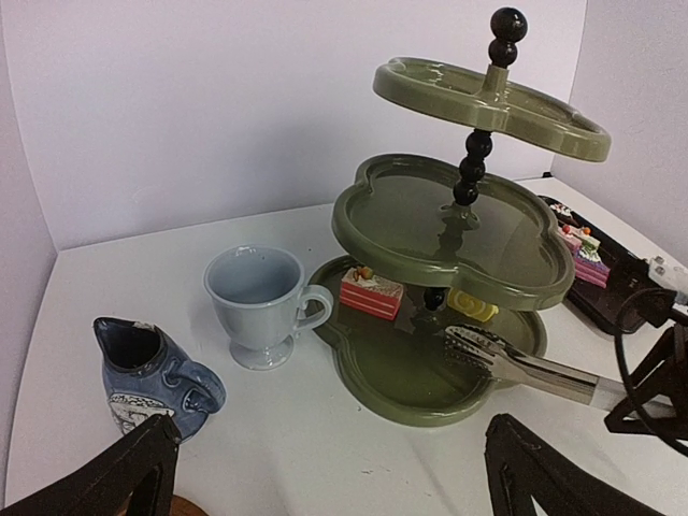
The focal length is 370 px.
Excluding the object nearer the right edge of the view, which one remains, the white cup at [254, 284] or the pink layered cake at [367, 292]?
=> The white cup
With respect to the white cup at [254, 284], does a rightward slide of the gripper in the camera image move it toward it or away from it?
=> Away from it
